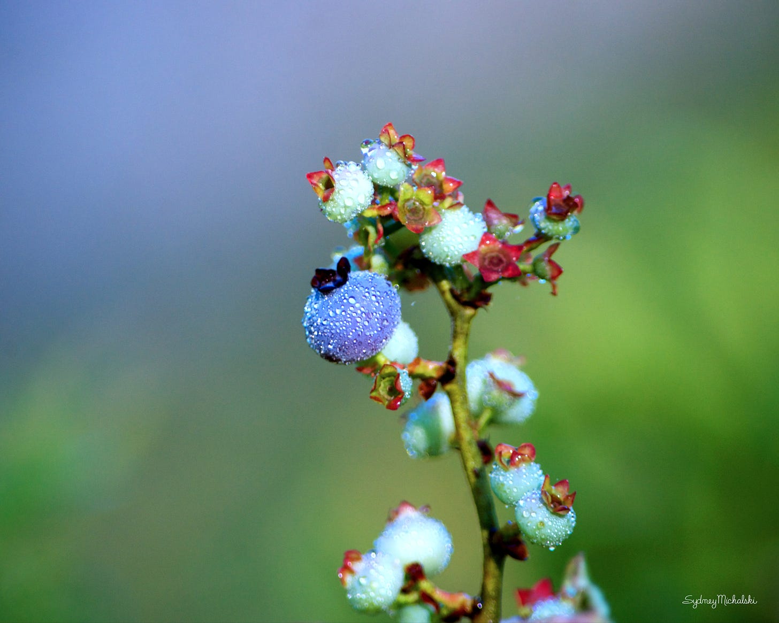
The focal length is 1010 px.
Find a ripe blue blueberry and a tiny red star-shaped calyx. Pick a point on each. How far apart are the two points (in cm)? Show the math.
Ripe blue blueberry: at (350, 313), depth ≈ 11.9 cm
Tiny red star-shaped calyx: at (495, 259), depth ≈ 12.3 cm
Difference in the image plane ≈ 1.9 cm
Depth difference = 12.3 − 11.9 = 0.4 cm
Straight-line distance = √(difference in the image plane² + depth difference²) = √(1.9² + 0.4²) = 1.9 cm
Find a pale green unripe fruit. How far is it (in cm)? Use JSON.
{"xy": [417, 541], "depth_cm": 12.7}
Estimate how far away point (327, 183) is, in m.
0.123
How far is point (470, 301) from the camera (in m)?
0.127
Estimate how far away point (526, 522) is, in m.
0.118
